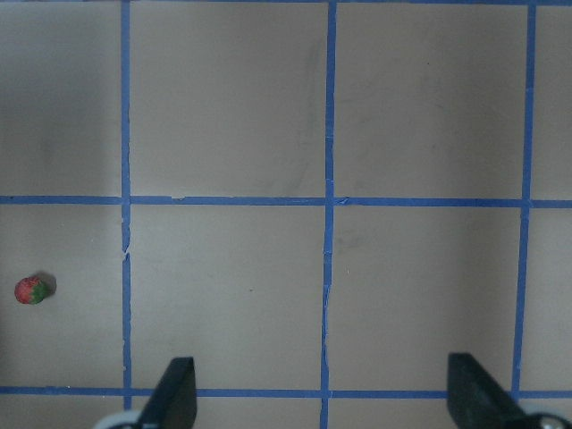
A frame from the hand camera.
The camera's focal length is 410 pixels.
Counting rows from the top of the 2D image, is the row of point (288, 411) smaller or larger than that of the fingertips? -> larger
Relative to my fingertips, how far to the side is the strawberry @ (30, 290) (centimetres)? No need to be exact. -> 31 centimetres left
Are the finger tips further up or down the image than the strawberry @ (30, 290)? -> down
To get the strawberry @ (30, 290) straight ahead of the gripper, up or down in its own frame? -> down
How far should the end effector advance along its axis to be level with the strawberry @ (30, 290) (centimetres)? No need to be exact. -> 31 centimetres
